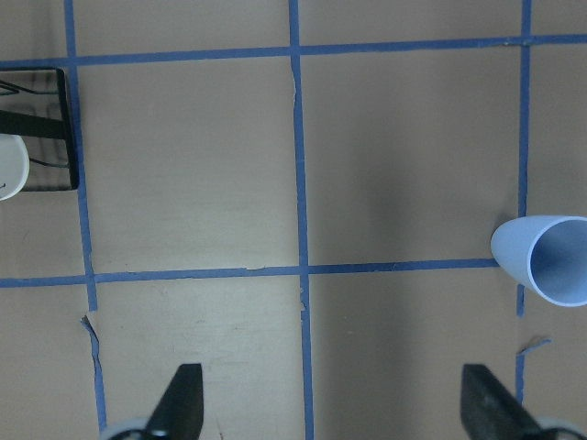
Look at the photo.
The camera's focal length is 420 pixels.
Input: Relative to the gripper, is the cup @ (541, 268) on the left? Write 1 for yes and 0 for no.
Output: 0
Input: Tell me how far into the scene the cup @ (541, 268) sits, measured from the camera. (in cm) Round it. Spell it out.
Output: forty-five centimetres
